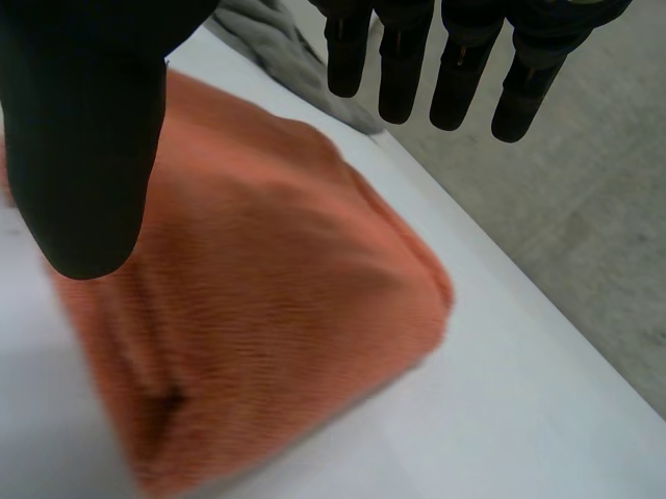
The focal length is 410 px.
Depth to the surface at (642, 252), please. (in centimetres) Answer: 57.5 cm
Which is farther from the spot the photo was taken from, the surface at (565, 406) or the surface at (376, 166)? Answer: the surface at (376, 166)
Along the camera's viewing axis, how much farther is the surface at (450, 213) than the surface at (57, 376), in centimetres? Answer: 50.5 cm
From where this photo was taken, how far away is the surface at (19, 329), in centimetres? Answer: 14.1 cm
the depth at the surface at (610, 171), in centimetres? Answer: 60.5 cm
Give the 3D distance separating the surface at (376, 166) and the surface at (610, 171). (in centimetres) Answer: 35.7 cm
how far is it the surface at (642, 252) to the surface at (57, 376)
(in centimetres) Answer: 69.3 cm
